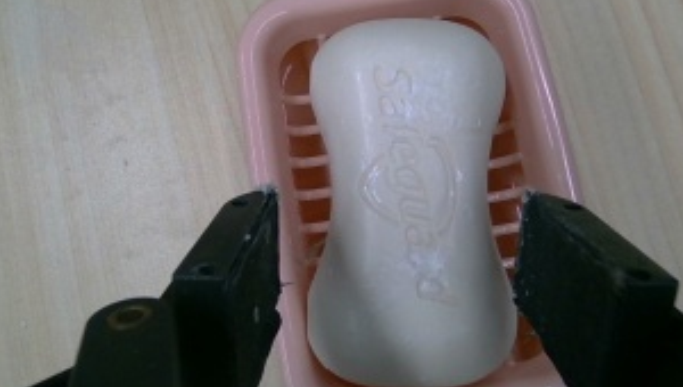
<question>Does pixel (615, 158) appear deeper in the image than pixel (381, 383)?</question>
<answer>Yes</answer>
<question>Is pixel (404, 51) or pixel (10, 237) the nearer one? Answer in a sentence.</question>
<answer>Pixel (404, 51) is closer.</answer>
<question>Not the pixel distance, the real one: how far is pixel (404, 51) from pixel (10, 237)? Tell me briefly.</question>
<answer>Close to 14.1 cm.</answer>
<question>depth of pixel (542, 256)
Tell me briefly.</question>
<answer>Roughly 8.7 cm.</answer>
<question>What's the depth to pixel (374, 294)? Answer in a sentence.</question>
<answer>It's roughly 11.3 cm from the lens.</answer>
